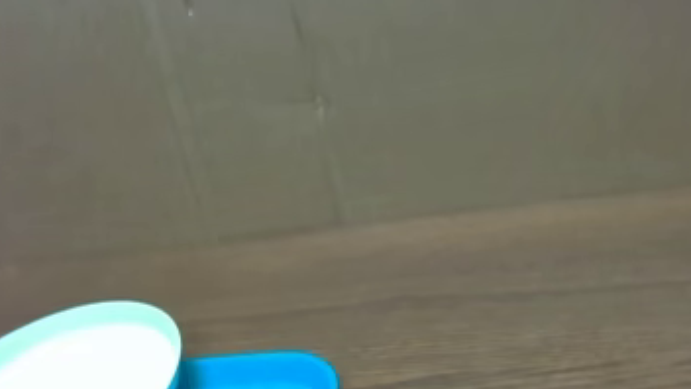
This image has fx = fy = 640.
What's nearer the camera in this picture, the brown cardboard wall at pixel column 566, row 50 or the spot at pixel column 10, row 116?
brown cardboard wall at pixel column 566, row 50
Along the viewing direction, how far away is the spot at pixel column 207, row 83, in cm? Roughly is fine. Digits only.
63
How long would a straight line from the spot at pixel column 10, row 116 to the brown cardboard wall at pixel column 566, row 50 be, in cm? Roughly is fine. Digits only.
56
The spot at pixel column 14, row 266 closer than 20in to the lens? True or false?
false
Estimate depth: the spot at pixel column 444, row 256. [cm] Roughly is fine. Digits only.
55
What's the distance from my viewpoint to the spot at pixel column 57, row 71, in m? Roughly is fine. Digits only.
0.66
